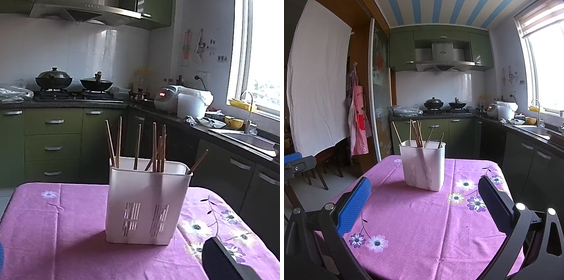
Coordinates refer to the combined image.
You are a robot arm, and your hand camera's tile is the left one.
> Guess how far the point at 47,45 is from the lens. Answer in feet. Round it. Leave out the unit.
7
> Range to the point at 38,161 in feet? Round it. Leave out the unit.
6
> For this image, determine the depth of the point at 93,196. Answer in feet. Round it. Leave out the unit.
2
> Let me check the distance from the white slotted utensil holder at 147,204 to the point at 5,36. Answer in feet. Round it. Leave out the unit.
7
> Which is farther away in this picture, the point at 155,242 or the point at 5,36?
point at 5,36
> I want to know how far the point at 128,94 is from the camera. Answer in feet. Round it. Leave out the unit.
8
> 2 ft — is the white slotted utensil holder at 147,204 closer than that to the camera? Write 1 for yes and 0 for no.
1
